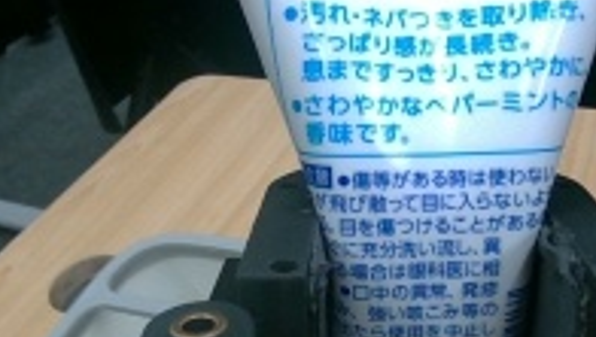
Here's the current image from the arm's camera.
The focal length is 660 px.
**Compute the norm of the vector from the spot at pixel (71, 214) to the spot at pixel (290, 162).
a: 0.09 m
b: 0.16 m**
b

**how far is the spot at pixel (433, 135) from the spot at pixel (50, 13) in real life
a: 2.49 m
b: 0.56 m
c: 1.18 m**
a

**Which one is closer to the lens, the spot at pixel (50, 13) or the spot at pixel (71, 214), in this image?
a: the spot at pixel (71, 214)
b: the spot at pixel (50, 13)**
a

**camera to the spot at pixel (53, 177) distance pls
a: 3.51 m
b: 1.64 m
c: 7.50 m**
b

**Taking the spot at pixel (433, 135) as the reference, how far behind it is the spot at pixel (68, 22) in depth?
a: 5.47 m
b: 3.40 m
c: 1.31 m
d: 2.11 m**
c

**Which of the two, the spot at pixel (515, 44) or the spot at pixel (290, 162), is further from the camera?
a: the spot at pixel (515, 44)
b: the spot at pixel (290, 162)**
b

